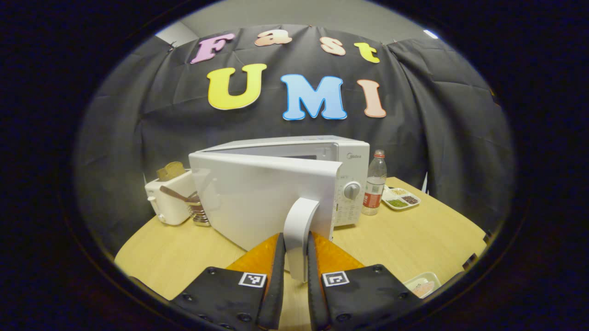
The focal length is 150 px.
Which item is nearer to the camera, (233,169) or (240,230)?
(233,169)

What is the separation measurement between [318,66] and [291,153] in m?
0.770

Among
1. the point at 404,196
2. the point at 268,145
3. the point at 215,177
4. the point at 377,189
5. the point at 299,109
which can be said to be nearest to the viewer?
the point at 215,177

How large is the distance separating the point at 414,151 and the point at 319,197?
113.8 centimetres

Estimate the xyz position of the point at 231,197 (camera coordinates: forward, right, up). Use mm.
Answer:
(221, -106, -53)

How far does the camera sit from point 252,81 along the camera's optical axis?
667mm

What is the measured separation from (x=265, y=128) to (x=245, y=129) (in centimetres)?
11.1

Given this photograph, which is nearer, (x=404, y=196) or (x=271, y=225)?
(x=271, y=225)

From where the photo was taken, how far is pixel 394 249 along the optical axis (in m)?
0.266

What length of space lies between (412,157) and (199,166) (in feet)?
4.068

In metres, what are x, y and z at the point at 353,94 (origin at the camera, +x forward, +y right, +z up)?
(0.729, 0.345, 0.513)

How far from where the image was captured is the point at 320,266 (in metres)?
0.080

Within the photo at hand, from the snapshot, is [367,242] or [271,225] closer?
[271,225]

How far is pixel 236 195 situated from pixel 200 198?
219 millimetres

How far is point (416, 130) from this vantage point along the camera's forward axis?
803 millimetres

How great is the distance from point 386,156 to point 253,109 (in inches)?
34.42

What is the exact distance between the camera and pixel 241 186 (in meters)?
0.194

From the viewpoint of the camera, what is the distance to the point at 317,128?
778mm

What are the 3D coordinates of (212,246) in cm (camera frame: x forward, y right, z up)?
(32.0, -24.1, -25.3)

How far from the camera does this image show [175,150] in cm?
65.6

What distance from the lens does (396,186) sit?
0.627 metres

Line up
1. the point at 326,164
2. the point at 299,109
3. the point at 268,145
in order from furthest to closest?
the point at 299,109 → the point at 268,145 → the point at 326,164

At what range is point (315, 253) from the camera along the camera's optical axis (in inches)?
3.86
